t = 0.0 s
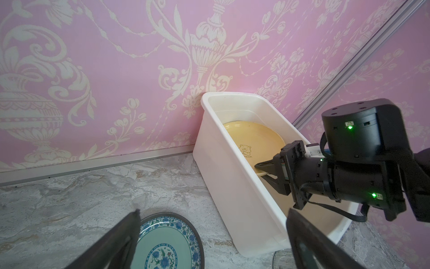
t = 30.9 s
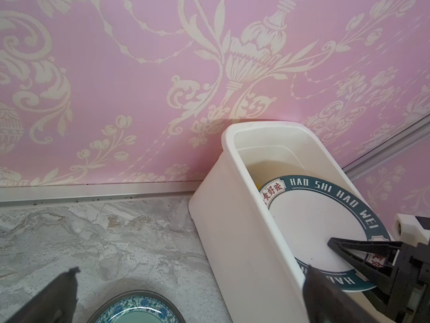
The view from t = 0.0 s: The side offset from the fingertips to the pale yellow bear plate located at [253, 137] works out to 11.7 cm right.
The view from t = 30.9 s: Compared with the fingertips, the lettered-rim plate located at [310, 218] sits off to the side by 18.7 cm right.
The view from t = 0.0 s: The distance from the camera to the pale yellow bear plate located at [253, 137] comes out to 41.9 cm.
